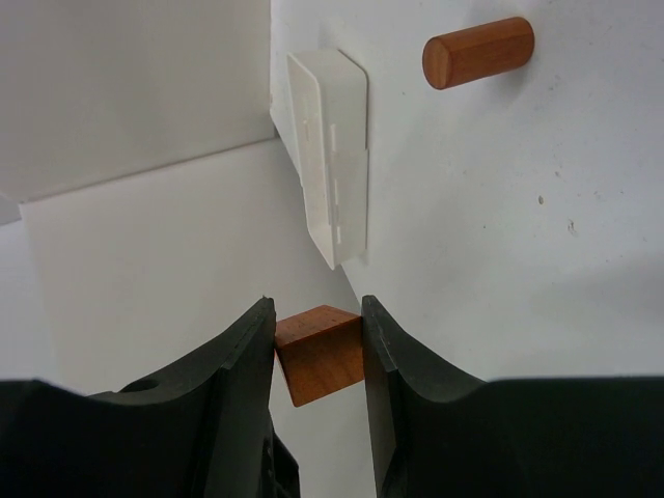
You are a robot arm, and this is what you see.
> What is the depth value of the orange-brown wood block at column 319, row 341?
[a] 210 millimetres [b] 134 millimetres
[b] 134 millimetres
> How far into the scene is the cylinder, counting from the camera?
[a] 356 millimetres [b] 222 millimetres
[b] 222 millimetres
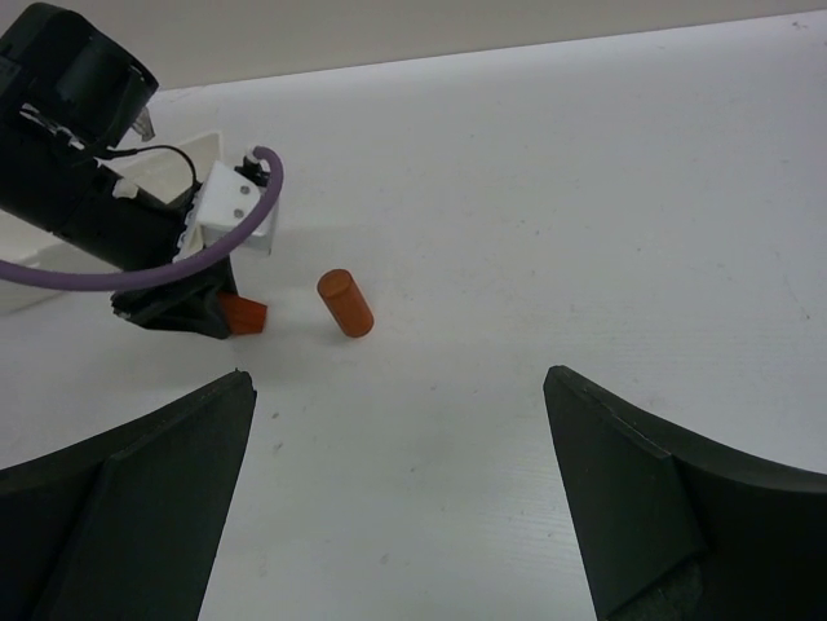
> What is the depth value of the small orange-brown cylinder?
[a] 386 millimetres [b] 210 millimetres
[a] 386 millimetres
